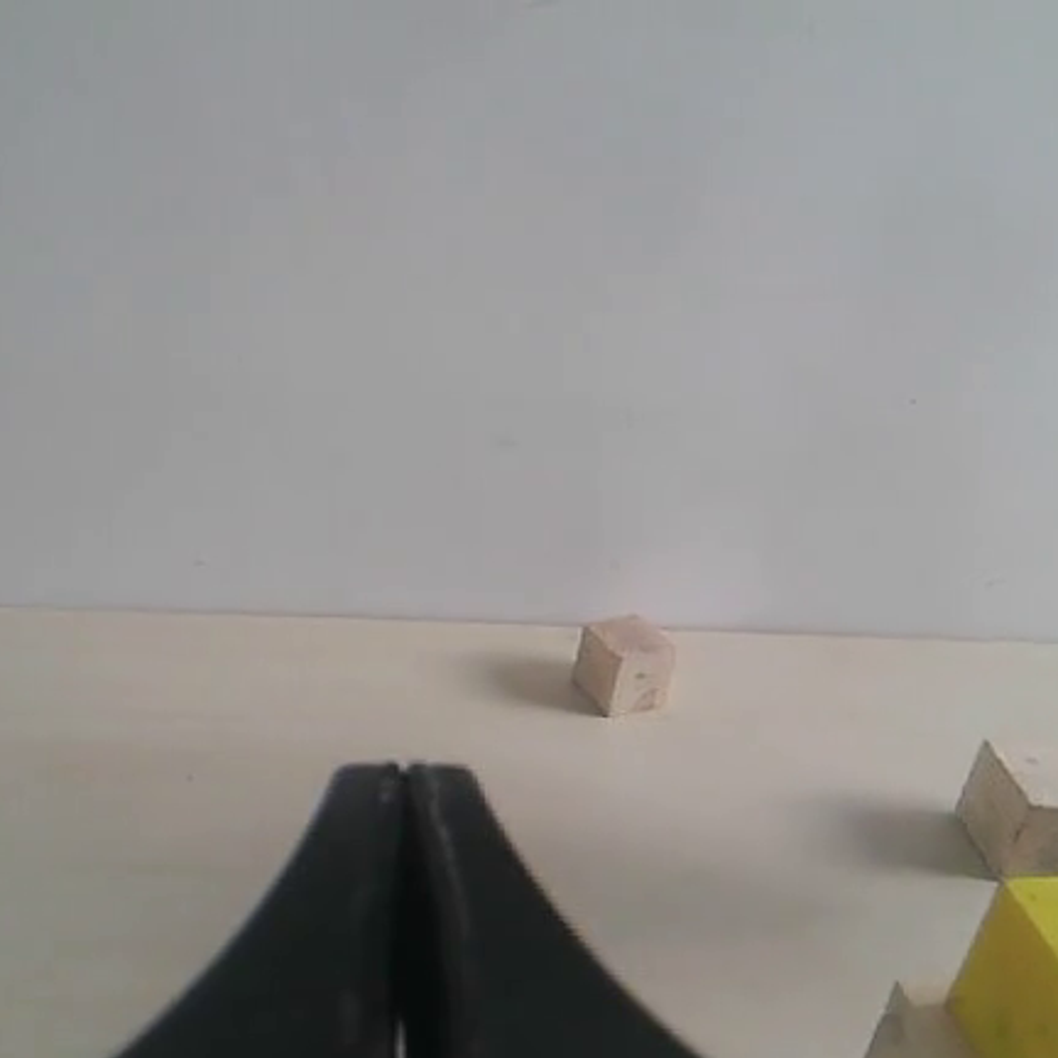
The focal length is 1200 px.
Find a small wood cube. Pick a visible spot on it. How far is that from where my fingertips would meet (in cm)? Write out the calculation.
Where the fingertips would meet: pixel (418, 854), depth ≈ 12.0 cm
Small wood cube: pixel (628, 655), depth ≈ 66.9 cm
Forward = object depth − fingertip depth = 66.9 − 12.0 = 54.9 cm
Right of the fingertips ≈ 12.4 cm
Down from the fingertips ≈ 3.6 cm
Total distance = √(forward² + right² + down²) = √(54.9² + 12.4² + 3.6²) = 56.4 cm
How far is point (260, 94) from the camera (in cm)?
59.0
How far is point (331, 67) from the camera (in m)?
0.59
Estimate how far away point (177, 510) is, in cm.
70.2
